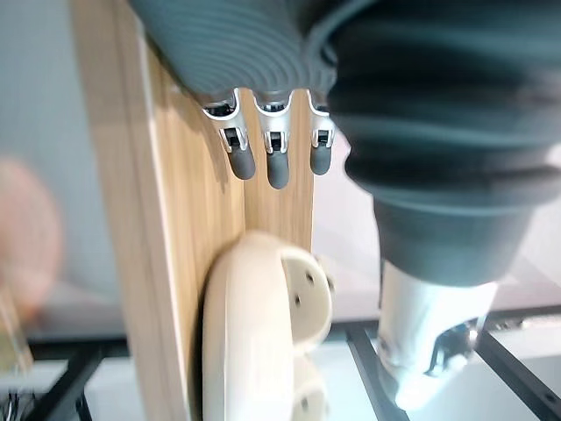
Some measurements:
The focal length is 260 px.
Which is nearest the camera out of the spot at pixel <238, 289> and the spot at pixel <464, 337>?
the spot at pixel <464, 337>
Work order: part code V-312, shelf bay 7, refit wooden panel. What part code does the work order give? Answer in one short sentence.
The part code is V-312.
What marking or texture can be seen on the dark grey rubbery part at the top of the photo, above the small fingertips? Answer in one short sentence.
It has fine curved ridges running across it.
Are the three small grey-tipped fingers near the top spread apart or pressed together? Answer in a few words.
Spread apart.
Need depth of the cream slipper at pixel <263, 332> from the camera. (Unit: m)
0.101 m
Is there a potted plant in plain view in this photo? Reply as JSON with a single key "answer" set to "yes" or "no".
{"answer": "no"}
